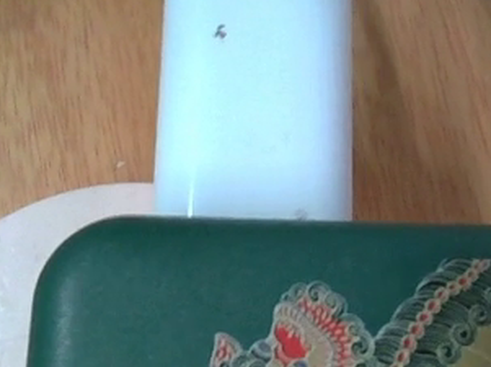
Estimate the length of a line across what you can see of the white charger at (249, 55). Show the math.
Real size: about 2.5 cm
Edges: (163, 55), (349, 55)
Apparent size = 349 - 163 = 186 px
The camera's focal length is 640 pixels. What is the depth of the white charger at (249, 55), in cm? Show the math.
Distance = focal length * real size / apparent size = 640 * 2.5 / 186 = 8.6 cm
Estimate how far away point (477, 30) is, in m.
0.160
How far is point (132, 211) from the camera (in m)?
0.123
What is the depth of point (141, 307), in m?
0.059
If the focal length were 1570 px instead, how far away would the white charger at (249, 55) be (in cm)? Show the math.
Distance = focal length * real size / apparent size = 1570 * 2.5 / 186 = 21.1 cm
